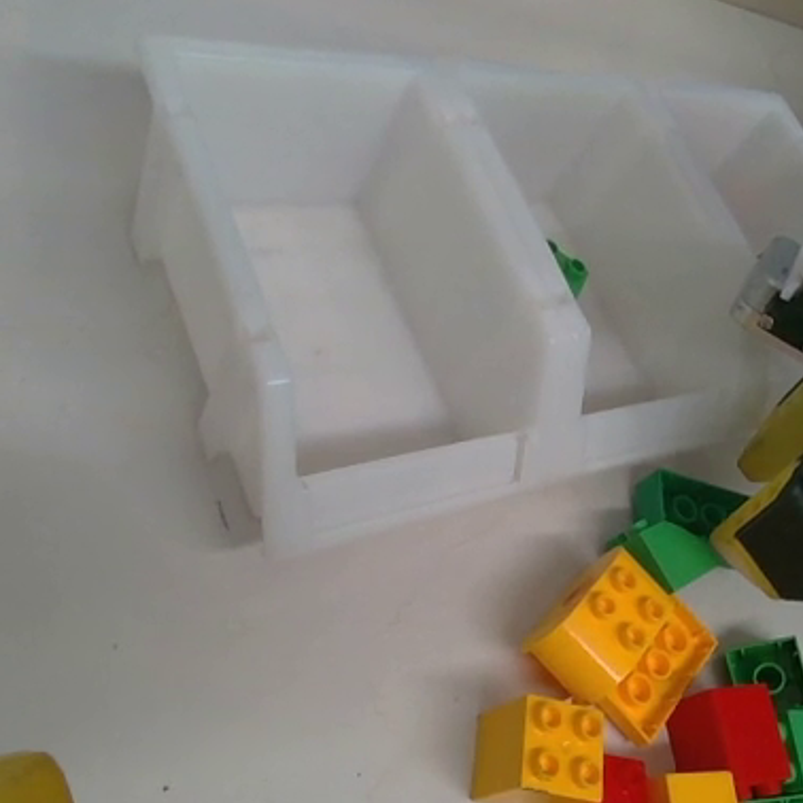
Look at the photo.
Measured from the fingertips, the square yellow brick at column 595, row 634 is 221 millimeters away.
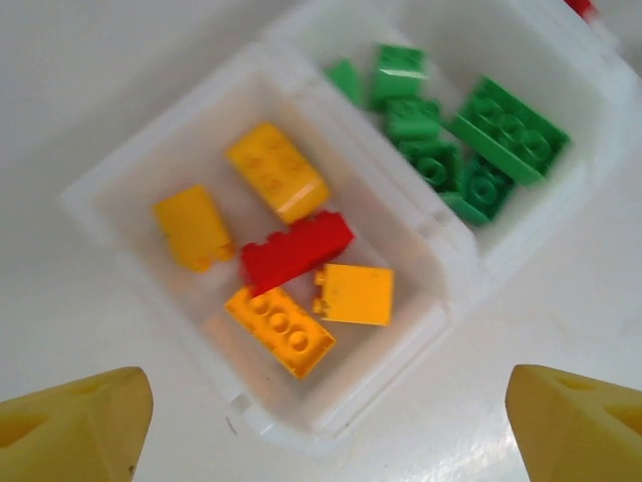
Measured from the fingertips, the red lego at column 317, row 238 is 127 millimeters away.
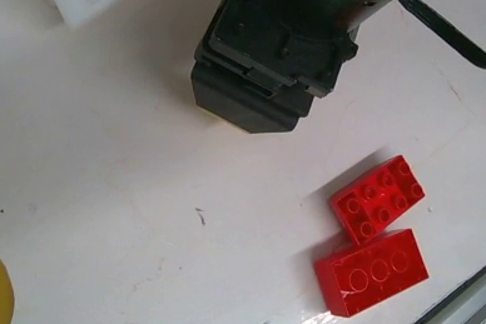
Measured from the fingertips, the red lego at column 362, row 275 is 215 millimeters away.
